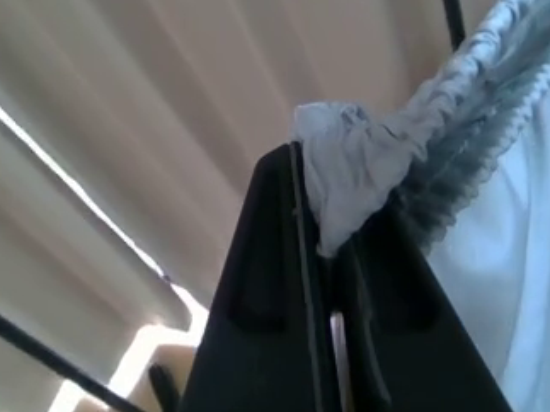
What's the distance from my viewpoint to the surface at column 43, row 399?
About 127.8 centimetres.
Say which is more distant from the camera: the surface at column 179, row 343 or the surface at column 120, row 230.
The surface at column 179, row 343.
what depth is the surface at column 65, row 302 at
About 113.0 centimetres.
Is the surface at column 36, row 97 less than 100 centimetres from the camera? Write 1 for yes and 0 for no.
1
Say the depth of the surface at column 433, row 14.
About 109.8 centimetres.
